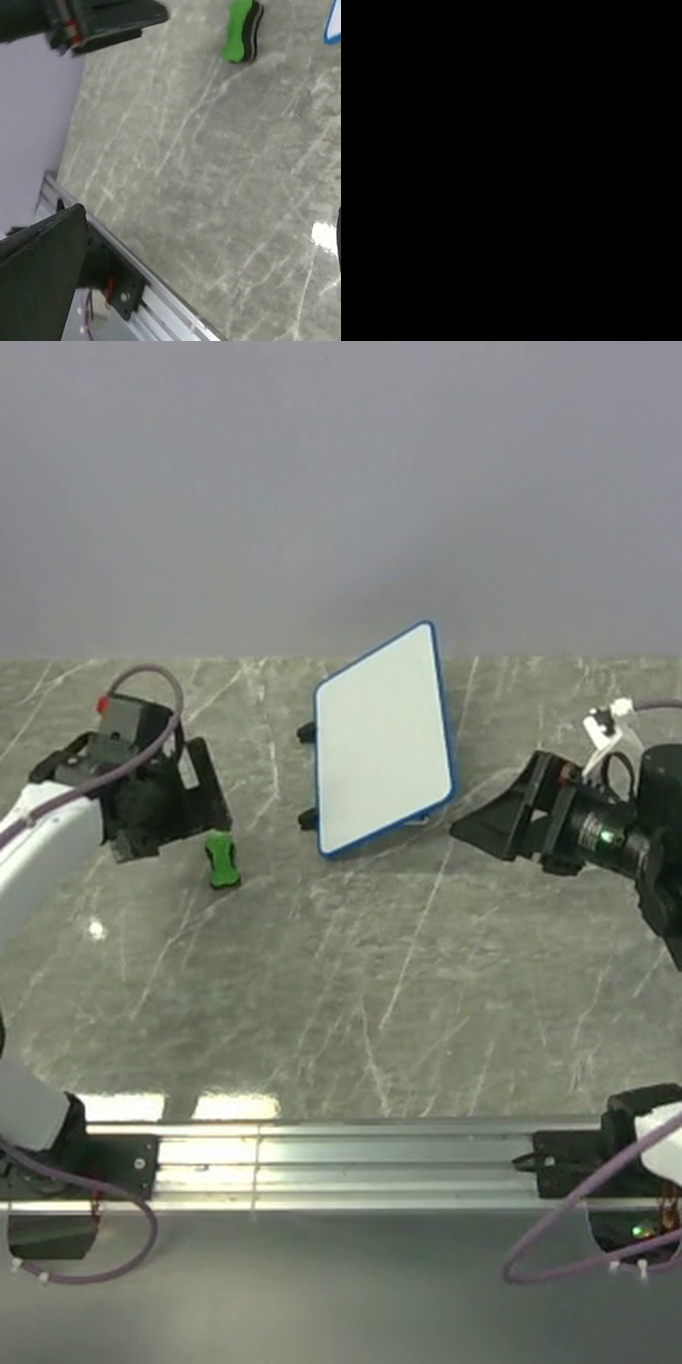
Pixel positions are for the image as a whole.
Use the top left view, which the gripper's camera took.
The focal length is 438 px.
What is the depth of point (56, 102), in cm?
82.5
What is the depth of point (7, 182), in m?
0.822
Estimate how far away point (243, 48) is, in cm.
48.1
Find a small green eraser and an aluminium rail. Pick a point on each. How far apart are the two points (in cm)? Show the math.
Small green eraser: pixel (242, 30), depth ≈ 48.4 cm
Aluminium rail: pixel (183, 332), depth ≈ 52.6 cm
Difference in the image plane ≈ 35.9 cm
Depth difference = 52.6 - 48.4 = 4.2 cm
Total distance = √(difference in the image plane² + depth difference²) = √(35.9² + 4.2²) = 36.1 cm
